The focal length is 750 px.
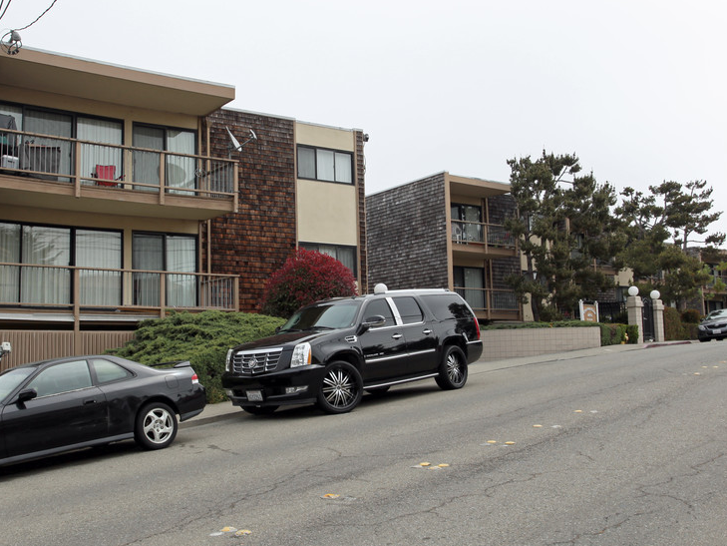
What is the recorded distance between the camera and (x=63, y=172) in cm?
1720

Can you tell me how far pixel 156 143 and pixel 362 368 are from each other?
33.6 ft

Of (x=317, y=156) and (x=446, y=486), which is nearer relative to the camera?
(x=446, y=486)

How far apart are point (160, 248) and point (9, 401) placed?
10678 millimetres

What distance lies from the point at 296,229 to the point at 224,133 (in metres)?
3.36

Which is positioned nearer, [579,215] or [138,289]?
[138,289]

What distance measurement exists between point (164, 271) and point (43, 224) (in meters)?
3.01

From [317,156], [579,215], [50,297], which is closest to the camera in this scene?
[50,297]

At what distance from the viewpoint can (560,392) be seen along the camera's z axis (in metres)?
12.3

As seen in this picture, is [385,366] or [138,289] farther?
[138,289]

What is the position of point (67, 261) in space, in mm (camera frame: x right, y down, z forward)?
(-7103, -288, 17730)

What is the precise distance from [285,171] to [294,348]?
1090 cm

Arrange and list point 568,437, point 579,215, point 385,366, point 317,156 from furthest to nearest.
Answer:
point 579,215 → point 317,156 → point 385,366 → point 568,437

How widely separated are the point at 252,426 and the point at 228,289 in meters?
8.31

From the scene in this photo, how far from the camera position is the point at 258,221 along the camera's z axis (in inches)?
824

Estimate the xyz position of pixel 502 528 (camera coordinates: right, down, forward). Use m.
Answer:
(0.98, 1.82, 5.40)

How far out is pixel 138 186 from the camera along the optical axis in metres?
18.0

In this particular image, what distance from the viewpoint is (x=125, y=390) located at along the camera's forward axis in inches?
380

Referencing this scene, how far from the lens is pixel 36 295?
54.1 feet

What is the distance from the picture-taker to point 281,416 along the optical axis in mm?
12021

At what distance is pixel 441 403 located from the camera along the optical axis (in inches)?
473

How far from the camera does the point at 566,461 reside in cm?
741

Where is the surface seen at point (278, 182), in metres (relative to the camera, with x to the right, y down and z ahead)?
(-2.43, -2.59, 21.44)
